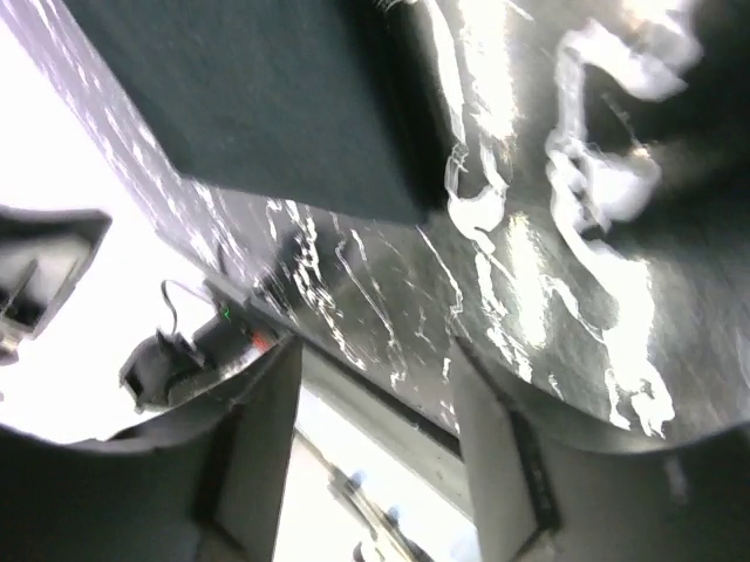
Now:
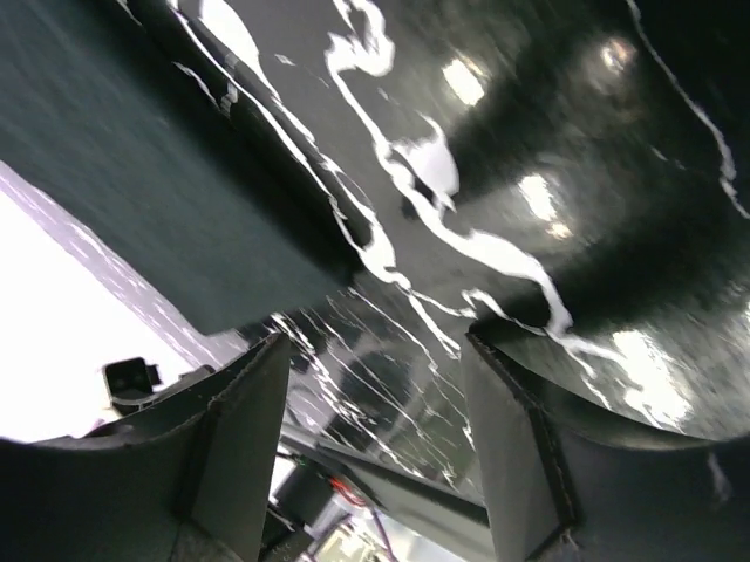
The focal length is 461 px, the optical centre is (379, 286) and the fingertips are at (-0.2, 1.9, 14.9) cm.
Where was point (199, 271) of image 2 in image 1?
[226, 126]
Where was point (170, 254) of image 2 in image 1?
[187, 90]
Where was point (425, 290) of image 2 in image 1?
[505, 262]
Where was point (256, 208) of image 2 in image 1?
[379, 125]
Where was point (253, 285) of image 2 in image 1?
[296, 169]
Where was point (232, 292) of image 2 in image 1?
[259, 162]
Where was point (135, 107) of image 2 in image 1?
out of view
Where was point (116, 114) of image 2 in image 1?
out of view
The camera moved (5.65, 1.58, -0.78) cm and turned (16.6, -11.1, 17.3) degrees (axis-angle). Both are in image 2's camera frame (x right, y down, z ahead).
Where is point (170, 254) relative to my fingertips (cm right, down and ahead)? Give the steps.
Match in image 1: (187, 90)
Lens distortion: small
With the camera's turn undone = (187, 90) rotated by (-16.6, 11.1, -17.3) degrees = (268, 284)
Parallax in x = 268 - 170 = 98 px
Pixels from centre = 268 - 379 = -111 px
Depth = (focal length × move right - pixels from centre × move ahead) / parallax = (461 × 5.65 - (-111) × (-0.78)) / 98 = (2604.65 - 86.58) / 98 = 2518.07 / 98 = 25.7 cm
Right of the camera = (x - centre x) × depth / focal length = (170 - 379) × 25.7 / 461 = -11.7 cm
Down from the camera = (y - centre y) × depth / focal length = (254 - 286) × 25.7 / 461 = -1.8 cm
Offset = (right, down, depth) - fingertips = (-11.7, -1.8, 25.7) - (-0.2, 1.9, 14.9) = (-11.5, -3.7, 10.8) cm
Would the fingertips close on that exact spot? no
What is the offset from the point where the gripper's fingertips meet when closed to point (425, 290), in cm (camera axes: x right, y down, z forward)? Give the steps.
Match in image 1: (505, 262)
Lens distortion: small
With the camera's turn undone = (505, 262) rotated by (-16.6, 11.1, -17.3) degrees = (616, 344)
Parallax in x = 616 - 425 = 191 px
Pixels from centre = 616 - 379 = 237 px
Depth = (focal length × move right - pixels from centre × move ahead) / parallax = (461 × 5.65 - 237 × (-0.78)) / 191 = (2604.65 - (-184.86)) / 191 = 2789.51 / 191 = 14.6 cm
Right of the camera = (x - centre x) × depth / focal length = (425 - 379) × 14.6 / 461 = 1.5 cm
Down from the camera = (y - centre y) × depth / focal length = (290 - 286) × 14.6 / 461 = 0.1 cm
Offset = (right, down, depth) - fingertips = (1.5, 0.1, 14.6) - (-0.2, 1.9, 14.9) = (1.7, -1.8, -0.3) cm
Would the fingertips close on that exact spot? maybe
